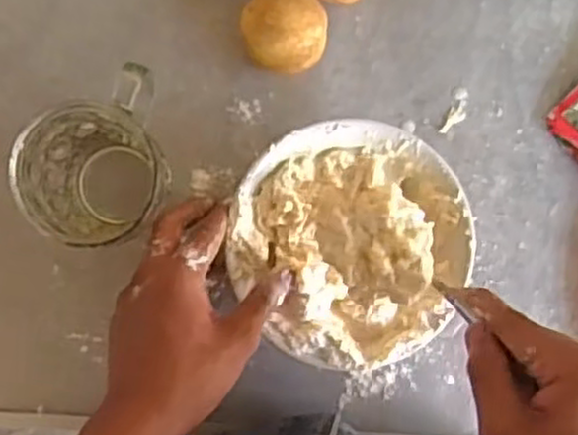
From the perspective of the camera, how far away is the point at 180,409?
0.396m

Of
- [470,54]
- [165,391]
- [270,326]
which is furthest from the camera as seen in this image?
[470,54]

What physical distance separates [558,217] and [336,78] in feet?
0.614

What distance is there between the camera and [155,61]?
52.3 centimetres

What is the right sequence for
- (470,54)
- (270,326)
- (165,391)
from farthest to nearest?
(470,54)
(270,326)
(165,391)

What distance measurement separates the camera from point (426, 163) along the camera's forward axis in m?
0.486

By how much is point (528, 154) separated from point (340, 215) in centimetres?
19.6

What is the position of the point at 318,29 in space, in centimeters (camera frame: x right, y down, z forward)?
(1.9, -12.0, 49.5)

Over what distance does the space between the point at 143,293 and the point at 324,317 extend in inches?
4.68

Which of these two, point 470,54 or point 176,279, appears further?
point 470,54

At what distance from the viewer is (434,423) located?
0.537m

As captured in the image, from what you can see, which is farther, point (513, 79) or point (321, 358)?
point (513, 79)

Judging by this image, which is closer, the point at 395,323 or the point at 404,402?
the point at 395,323

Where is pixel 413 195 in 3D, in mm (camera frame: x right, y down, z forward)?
(83, -15, 503)

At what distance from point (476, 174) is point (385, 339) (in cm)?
13.9

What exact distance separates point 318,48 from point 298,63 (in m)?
0.016

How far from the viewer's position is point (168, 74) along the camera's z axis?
1.720ft

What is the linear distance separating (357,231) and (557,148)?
207mm

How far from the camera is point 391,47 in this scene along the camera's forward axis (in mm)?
533

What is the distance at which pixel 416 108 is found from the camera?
21.01 inches

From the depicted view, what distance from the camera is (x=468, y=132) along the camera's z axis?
0.535m

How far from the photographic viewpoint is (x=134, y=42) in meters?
0.523

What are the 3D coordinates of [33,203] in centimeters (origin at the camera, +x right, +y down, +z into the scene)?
(-13.7, -0.7, 41.8)
